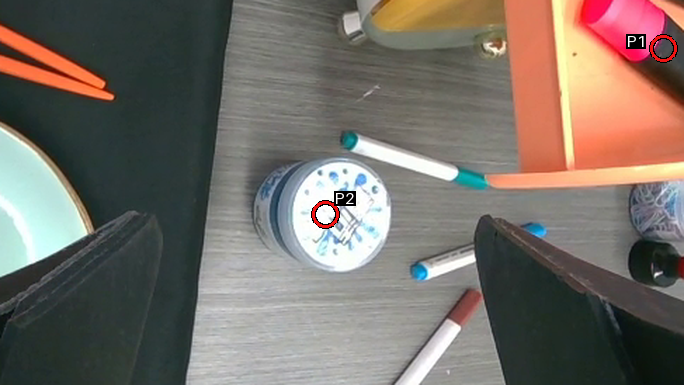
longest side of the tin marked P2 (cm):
8.6
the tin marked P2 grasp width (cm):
6.1
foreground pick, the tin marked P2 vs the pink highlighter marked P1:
pink highlighter
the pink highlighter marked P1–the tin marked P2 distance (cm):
18.0
